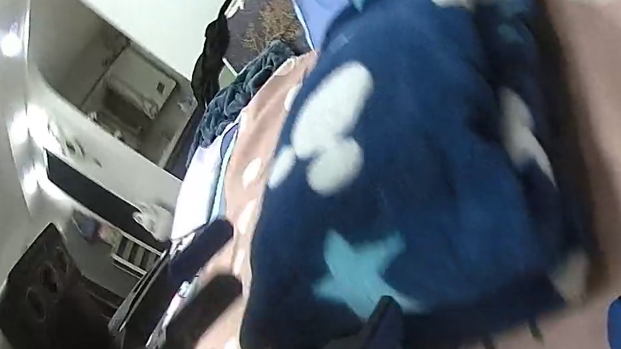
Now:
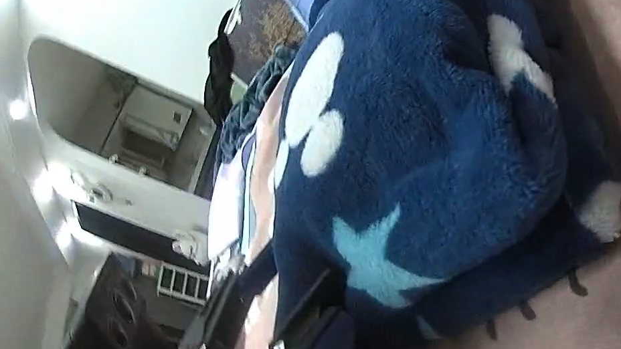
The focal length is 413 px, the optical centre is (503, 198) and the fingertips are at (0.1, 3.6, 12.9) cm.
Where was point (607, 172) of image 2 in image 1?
[577, 243]
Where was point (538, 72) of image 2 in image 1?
[542, 154]
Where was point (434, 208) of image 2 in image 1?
[435, 248]
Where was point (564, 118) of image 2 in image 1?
[562, 202]
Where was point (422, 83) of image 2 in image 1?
[443, 142]
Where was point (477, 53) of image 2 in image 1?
[494, 125]
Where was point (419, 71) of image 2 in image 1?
[442, 131]
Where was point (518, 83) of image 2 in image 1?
[530, 163]
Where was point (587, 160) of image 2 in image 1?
[567, 233]
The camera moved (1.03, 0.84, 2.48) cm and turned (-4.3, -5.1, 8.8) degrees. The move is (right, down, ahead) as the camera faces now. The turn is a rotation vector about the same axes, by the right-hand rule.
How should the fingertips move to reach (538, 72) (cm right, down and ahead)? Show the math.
Same point in image 1: (542, 154)
Lens distortion: too large to triangulate
Depth ~ 12.4 cm
Right of the camera = (x - centre x) * depth / focal length = (538 - 503) * 12.4 / 413 = 1.1 cm
Down from the camera = (y - centre y) * depth / focal length = (72 - 198) * 12.4 / 413 = -3.8 cm
Offset = (right, down, depth) - fingertips = (1.1, -3.8, 12.4) - (0.1, 3.6, 12.9) = (1.0, -7.4, -0.5) cm
Between the fingers? no
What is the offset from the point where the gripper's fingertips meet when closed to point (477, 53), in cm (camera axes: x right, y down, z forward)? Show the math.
Same point in image 1: (494, 125)
Lens distortion: too large to triangulate
Depth ~ 12.6 cm
Right of the camera ~ -0.8 cm
Down from the camera ~ -4.6 cm
Offset = (right, down, depth) - fingertips = (-0.8, -4.6, 12.6) - (0.1, 3.6, 12.9) = (-0.9, -8.2, -0.3) cm
Between the fingers? no
